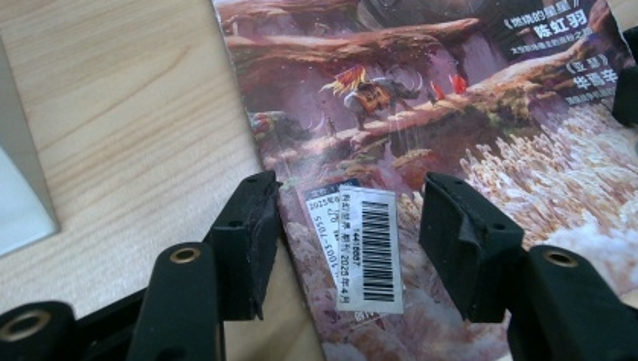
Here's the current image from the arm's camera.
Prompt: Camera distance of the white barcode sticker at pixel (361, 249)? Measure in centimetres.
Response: Around 9.3 centimetres.

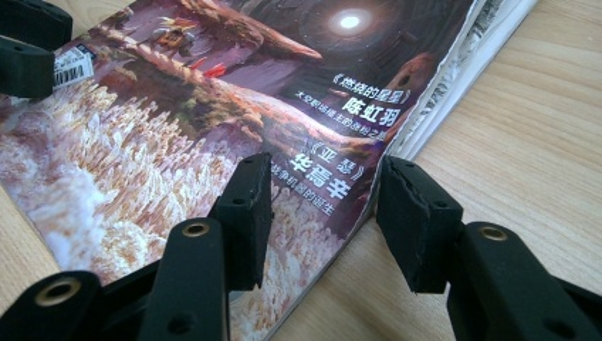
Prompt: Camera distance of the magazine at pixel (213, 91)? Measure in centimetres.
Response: Around 13.6 centimetres.

